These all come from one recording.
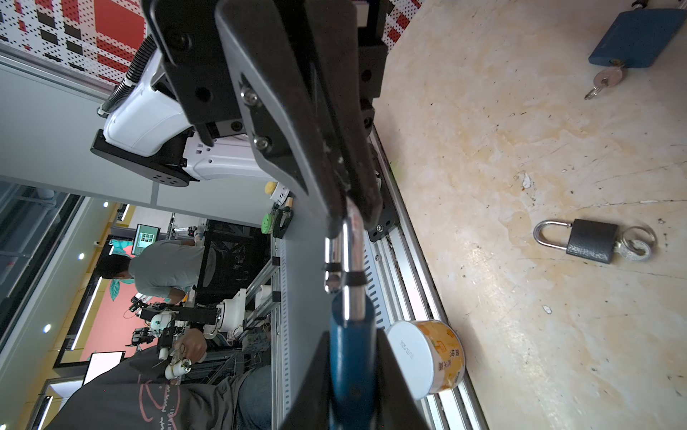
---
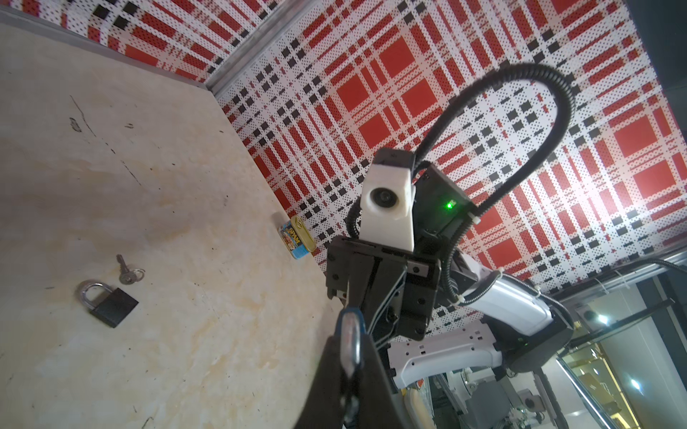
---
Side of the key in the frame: left.
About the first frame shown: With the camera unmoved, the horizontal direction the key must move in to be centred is left.
